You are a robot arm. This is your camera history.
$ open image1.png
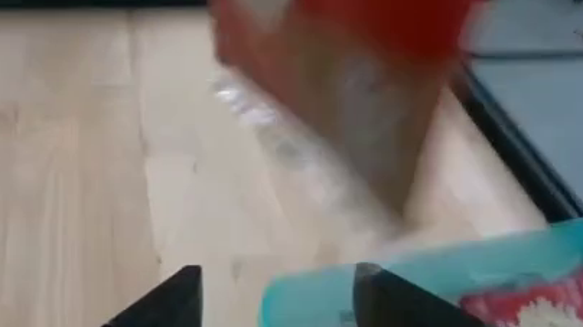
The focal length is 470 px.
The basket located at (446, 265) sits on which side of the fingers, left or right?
Right, judging by the image.
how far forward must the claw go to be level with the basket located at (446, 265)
Around 14.4 centimeters to go.
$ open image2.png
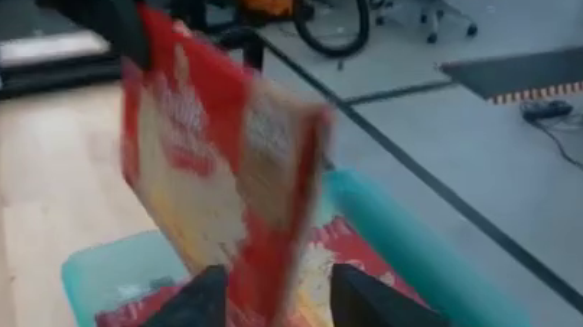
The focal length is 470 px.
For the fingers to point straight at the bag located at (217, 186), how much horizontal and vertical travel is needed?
Needs 1.6 centimeters left and 0.0 centimeters up to point at the bag located at (217, 186).
